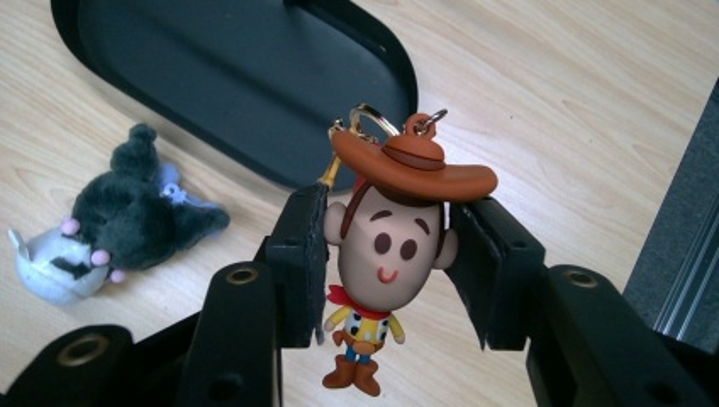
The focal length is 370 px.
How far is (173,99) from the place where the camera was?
0.976ft

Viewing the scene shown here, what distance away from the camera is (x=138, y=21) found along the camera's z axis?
0.302 metres

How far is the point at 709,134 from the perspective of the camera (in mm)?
1073

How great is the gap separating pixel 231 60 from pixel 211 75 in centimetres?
2.1

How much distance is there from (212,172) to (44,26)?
0.596 ft

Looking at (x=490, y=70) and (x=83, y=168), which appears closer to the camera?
(x=83, y=168)

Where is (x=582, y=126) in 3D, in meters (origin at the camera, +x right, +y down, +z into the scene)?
(0.200, -0.069, 0.327)

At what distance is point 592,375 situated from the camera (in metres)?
0.052

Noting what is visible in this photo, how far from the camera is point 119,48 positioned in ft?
0.980

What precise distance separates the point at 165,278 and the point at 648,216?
410mm

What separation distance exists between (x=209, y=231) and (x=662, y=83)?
1.366 ft

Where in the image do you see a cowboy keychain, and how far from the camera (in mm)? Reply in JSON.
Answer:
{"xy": [385, 255], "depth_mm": 88}

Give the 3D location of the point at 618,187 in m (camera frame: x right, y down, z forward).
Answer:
(0.229, -0.014, 0.324)

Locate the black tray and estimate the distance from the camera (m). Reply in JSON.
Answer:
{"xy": [170, 51], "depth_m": 0.301}

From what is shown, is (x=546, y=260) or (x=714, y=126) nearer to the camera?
(x=546, y=260)

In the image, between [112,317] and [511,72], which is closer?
[112,317]

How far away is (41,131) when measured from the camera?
0.288m

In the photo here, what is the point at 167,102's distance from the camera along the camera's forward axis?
0.297m

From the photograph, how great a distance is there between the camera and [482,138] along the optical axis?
31.8 cm
